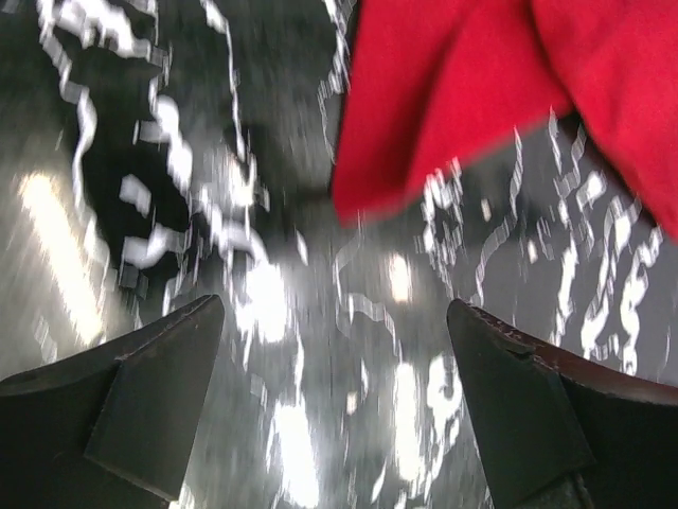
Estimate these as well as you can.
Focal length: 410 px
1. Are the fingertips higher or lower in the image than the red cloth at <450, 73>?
Lower.
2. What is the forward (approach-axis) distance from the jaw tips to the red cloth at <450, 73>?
93 millimeters.
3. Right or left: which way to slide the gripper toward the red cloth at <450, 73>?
Right.
